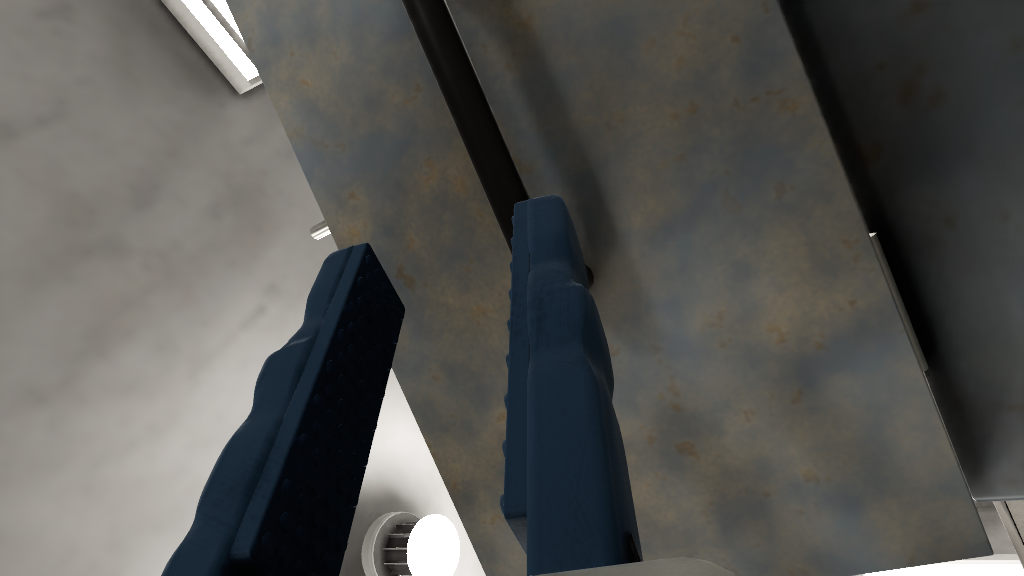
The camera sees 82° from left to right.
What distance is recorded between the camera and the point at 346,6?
0.720 ft

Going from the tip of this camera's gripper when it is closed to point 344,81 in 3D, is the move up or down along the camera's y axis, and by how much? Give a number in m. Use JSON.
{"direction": "up", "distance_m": 0.069}

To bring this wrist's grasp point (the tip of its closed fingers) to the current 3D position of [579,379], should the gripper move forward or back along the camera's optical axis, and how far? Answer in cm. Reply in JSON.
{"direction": "back", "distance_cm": 5.3}

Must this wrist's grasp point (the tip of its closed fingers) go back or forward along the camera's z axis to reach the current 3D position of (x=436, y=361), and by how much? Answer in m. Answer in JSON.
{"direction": "forward", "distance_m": 0.102}

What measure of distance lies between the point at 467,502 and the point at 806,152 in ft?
0.604

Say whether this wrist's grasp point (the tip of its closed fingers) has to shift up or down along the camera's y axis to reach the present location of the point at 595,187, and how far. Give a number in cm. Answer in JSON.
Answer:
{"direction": "up", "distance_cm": 2.4}

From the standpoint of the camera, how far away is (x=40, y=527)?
1.322 m

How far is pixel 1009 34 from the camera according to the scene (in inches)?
6.61

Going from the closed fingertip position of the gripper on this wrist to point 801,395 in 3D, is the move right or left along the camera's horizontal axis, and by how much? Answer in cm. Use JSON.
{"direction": "right", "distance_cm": 9.3}

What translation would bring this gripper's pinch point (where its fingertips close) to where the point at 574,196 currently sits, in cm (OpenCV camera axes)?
(1.9, -2.1, 6.9)

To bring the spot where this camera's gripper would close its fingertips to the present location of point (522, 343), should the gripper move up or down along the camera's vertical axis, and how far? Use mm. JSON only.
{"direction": "down", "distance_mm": 20}

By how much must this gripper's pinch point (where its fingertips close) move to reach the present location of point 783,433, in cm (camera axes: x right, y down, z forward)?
(8.9, 6.0, 6.2)

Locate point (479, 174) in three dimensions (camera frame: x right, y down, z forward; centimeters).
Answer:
(-1.0, -3.4, 17.5)

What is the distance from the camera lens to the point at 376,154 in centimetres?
22.8

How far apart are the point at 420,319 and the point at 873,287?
0.159m

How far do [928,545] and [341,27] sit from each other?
0.272 meters

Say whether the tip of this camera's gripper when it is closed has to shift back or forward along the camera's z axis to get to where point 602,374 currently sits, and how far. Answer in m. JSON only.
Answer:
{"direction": "back", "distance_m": 0.044}

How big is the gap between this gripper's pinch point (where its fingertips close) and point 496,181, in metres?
0.042

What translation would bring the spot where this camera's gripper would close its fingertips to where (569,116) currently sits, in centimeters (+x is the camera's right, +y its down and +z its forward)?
(1.7, -4.8, 6.4)

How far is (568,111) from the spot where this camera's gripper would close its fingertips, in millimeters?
82
